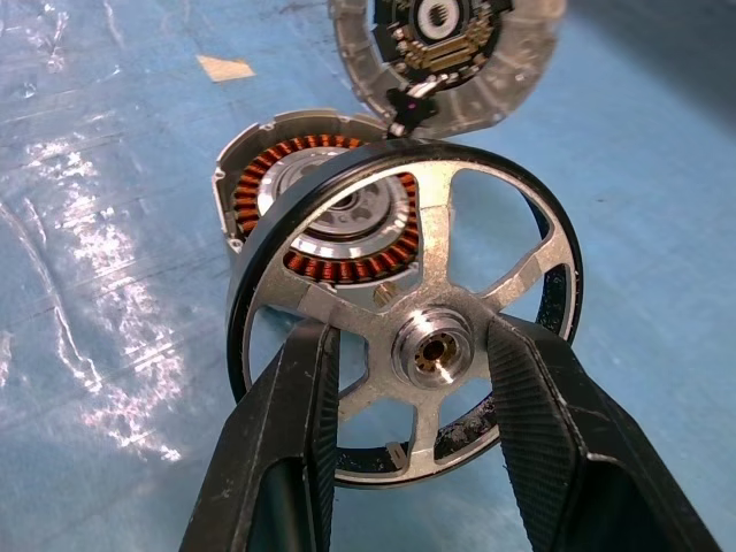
Operator: Give the depth of the surface at <390, 362> relative to the camera. Tell me briefly.
Robot: 9.4 centimetres from the camera.
Operator: Could you check which is nearer to the camera, the surface at <669, 182> or the surface at <140, 321>? Answer in a sentence.
Robot: The surface at <140, 321> is closest.
Operator: What distance separates the surface at <453, 347> from the camera? Tell me briefly.
Robot: Looks like 9.5 centimetres.
Operator: please estimate depth for the surface at <304, 85>
Tell me briefly.
Robot: Looks like 25.7 centimetres.
Operator: How far is it from the surface at <669, 182> over to the surface at <676, 354>? Tell me briefly.
Robot: About 11.9 centimetres, straight-line.
